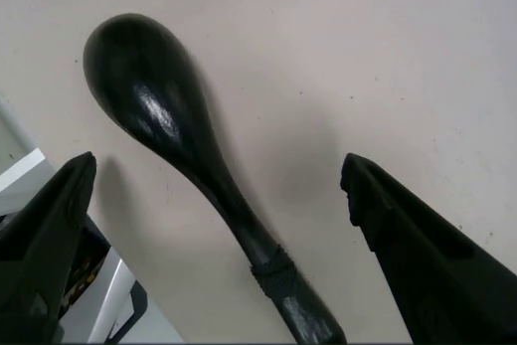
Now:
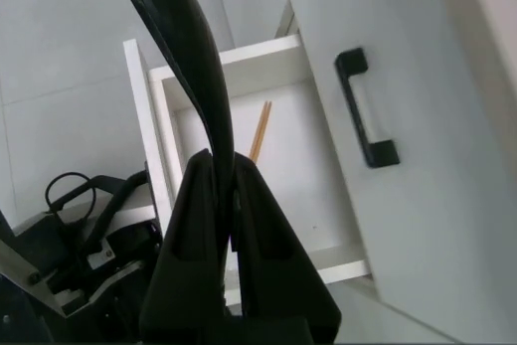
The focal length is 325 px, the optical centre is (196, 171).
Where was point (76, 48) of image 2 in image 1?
out of view
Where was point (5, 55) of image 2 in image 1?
out of view
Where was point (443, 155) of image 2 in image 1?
out of view
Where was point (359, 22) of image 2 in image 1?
out of view
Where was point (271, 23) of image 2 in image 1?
out of view
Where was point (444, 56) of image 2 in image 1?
out of view
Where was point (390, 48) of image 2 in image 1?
out of view
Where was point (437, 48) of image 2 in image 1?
out of view
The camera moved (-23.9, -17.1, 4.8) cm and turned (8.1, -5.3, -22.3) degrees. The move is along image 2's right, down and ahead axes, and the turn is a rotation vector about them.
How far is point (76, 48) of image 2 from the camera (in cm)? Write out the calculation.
In image 1: out of view, so can't triangulate
Depth ≈ 93.9 cm
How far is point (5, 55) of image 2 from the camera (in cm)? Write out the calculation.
In image 1: out of view, so can't triangulate
Depth ≈ 98.5 cm
